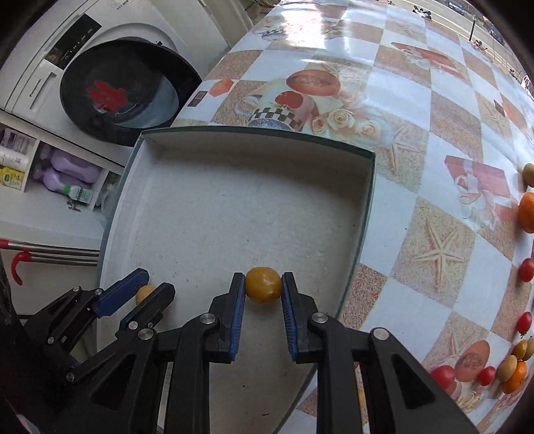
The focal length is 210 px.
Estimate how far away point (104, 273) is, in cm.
16.5
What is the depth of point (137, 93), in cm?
55.7
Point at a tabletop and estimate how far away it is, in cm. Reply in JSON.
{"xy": [417, 134], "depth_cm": 11.9}
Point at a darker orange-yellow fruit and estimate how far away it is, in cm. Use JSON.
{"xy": [263, 284], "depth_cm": 11.4}
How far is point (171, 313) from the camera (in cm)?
15.6
